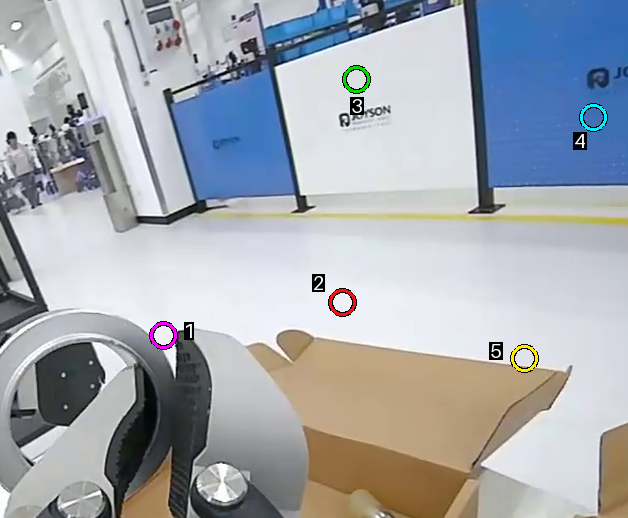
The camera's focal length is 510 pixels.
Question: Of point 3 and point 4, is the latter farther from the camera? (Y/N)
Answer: N.

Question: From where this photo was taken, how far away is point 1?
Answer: The range from the camera to point 1 is 2.49 metres.

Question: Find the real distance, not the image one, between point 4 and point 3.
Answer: As the crow flies, point 4 to point 3 is 1.34 metres.

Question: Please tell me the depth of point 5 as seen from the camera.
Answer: Point 5 is at a depth of 1.85 metres.

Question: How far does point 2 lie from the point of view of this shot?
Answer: Point 2 sits 2.48 metres from the camera.

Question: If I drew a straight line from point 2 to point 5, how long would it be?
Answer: As the crow flies, point 2 to point 5 is 0.85 metres.

